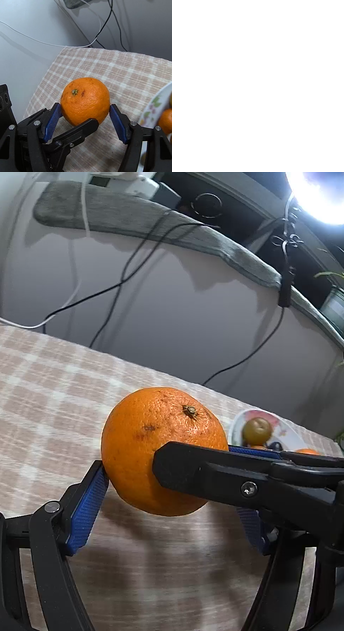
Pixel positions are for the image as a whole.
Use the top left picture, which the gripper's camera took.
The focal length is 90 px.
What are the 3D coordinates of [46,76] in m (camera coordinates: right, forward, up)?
(-0.159, 0.344, 0.036)

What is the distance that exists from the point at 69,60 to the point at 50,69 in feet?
0.311

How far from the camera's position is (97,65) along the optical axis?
232mm

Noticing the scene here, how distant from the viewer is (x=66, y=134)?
0.083m

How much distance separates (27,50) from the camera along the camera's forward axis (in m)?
0.280

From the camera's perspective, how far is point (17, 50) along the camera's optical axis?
25.2 centimetres

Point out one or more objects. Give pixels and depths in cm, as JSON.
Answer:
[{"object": "floral plate", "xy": [158, 100], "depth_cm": 10.4}]

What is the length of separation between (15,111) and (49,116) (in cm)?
35.9

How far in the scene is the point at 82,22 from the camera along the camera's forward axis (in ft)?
1.177

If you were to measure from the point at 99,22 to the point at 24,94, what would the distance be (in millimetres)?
440

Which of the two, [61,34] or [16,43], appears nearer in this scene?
[16,43]

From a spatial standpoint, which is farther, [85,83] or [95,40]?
[95,40]

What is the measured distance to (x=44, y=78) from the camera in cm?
34.5

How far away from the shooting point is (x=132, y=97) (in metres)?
0.156

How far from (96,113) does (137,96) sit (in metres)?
0.097

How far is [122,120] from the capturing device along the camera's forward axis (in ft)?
0.266

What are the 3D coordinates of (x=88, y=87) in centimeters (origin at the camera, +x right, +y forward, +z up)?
(0.3, 11.2, -0.2)

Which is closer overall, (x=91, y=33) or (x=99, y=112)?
(x=99, y=112)
